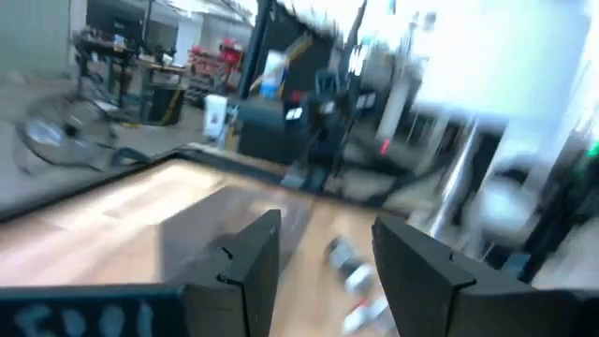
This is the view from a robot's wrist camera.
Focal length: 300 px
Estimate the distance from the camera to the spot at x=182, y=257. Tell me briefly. Roughly 326 millimeters.
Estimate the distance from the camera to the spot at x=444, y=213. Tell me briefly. Roughly 606 millimeters.
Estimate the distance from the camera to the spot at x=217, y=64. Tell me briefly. Roughly 3523 millimeters.
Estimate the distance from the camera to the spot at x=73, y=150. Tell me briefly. Roughly 1719 millimeters.
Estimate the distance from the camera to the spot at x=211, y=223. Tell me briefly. Roughly 397 millimeters.
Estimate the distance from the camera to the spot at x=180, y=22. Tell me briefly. Roughly 3329 millimeters.
